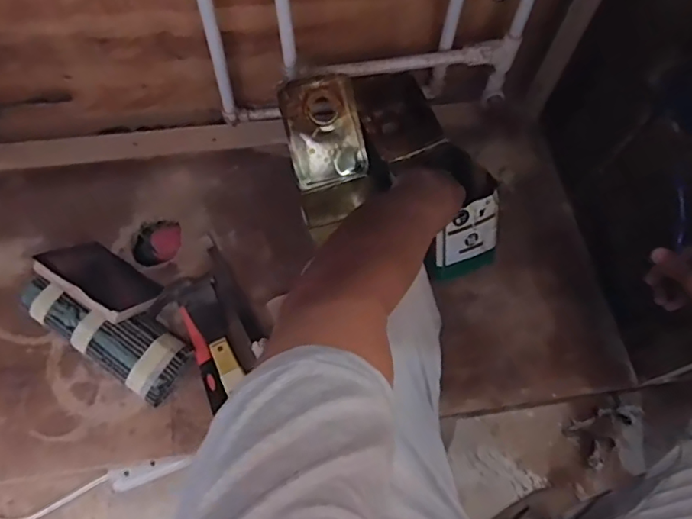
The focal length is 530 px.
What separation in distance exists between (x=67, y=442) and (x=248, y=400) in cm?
58.5

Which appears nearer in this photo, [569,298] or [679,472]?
[679,472]

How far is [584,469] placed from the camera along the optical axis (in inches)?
31.96

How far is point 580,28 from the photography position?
31.47 inches

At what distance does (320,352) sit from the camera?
0.868ft

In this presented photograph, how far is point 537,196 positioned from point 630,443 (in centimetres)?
43.1

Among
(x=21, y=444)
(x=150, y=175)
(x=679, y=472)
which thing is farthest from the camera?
(x=150, y=175)

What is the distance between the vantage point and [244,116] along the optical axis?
932mm

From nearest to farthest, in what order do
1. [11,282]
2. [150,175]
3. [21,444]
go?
1. [21,444]
2. [11,282]
3. [150,175]

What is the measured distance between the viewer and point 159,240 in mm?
861

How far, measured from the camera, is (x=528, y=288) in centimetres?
82.5

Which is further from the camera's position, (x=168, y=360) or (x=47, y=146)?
(x=47, y=146)

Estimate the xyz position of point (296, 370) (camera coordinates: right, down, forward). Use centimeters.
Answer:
(-2.4, 5.3, 25.3)

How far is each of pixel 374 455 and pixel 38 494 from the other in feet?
2.410

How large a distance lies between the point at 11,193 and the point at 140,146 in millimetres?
216

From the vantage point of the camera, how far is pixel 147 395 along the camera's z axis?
2.322 feet

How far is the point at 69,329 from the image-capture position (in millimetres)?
731

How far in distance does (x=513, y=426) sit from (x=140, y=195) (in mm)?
715

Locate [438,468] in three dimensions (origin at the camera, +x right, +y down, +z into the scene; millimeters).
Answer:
(81, 182, 463)

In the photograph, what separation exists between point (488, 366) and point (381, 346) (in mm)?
524

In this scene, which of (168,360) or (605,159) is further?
(605,159)

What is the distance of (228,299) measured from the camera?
805mm

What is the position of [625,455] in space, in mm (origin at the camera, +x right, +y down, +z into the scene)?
(434, 305, 824)
